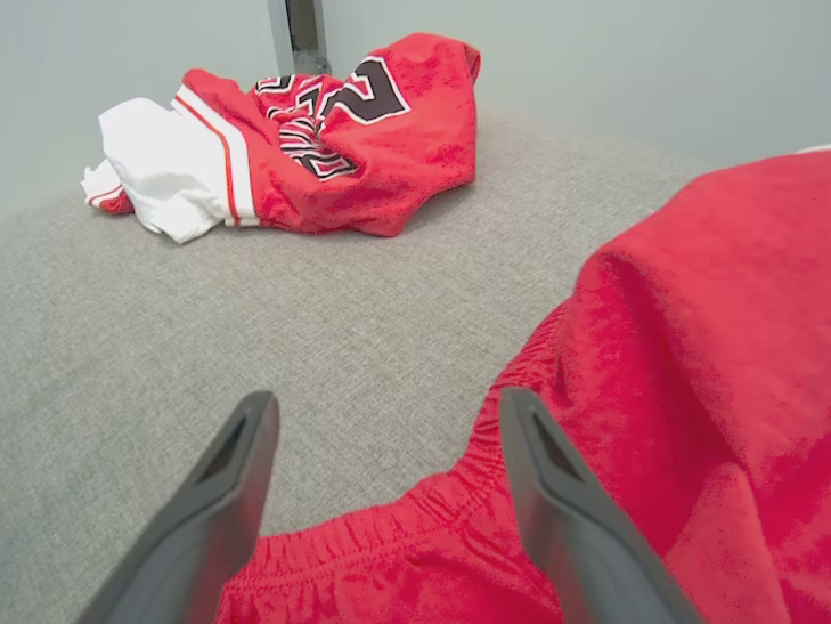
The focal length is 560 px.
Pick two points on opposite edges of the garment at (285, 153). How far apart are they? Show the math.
Actual size ≈ 25.8 cm
Opposite edges: (84, 186), (475, 123)
Size in pixels = √((475 - 84)² + (186 - 123)²) = 396 px
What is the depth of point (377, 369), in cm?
23.4
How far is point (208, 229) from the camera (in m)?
0.332
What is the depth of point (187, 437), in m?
0.225
